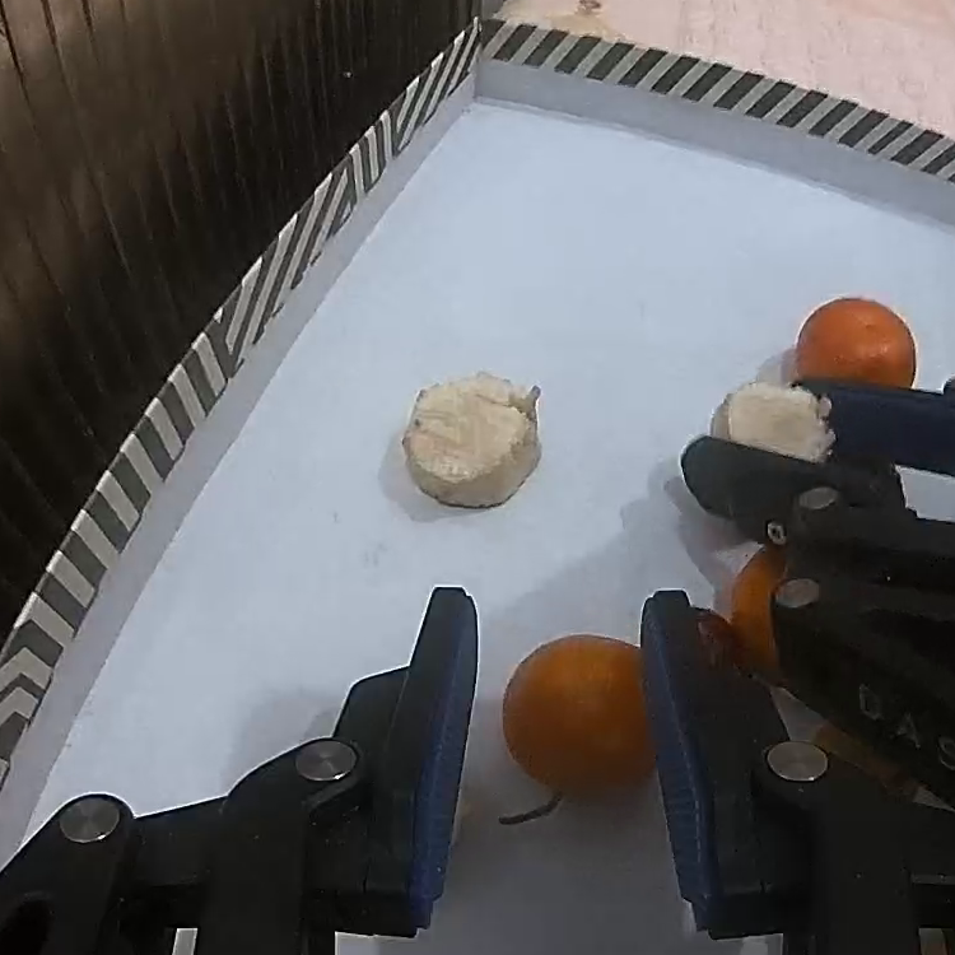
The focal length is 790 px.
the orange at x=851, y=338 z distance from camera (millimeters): 198
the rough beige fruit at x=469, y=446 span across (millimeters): 31
